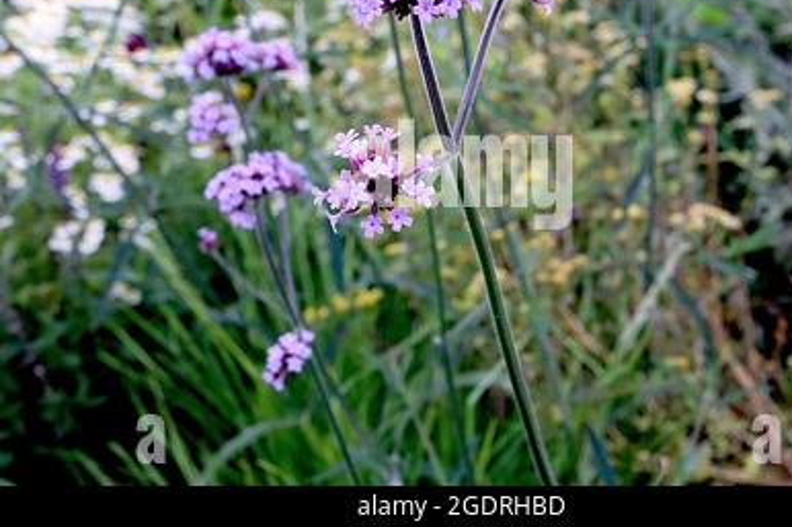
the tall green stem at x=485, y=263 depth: 521 mm.
